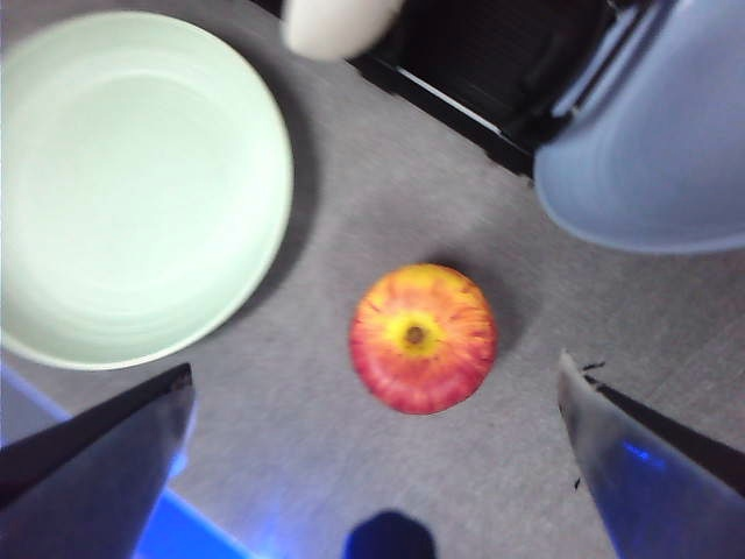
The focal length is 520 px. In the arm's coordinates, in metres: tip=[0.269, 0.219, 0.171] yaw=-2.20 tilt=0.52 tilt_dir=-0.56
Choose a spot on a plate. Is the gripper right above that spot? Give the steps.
Plate: at (148, 156)
Where the gripper would land: (388, 370)
Gap right in the picture ~ -0.145 m
Gap up in the picture ~ 0.122 m
Picture right, in the arm's axes = (cos(yaw), sin(yaw)) = (cos(-2.20), sin(-2.20)) = (-0.589, -0.808)
Picture up, in the arm's axes = (-sin(yaw), cos(yaw)) = (0.808, -0.589)
Move = gap right * picture right + gap up * picture up = -0.145 * (-0.589, -0.808) + 0.122 * (0.808, -0.589) = (0.184, 0.045) m
Goal = tip + move = (0.269, 0.219) + (0.184, 0.045) = (0.453, 0.264) m
Length of the move = sqrt(0.184**2 + 0.045**2) = 0.189 m
Lined up (within 0.02 m)? 0.189 >= 0.02, so no
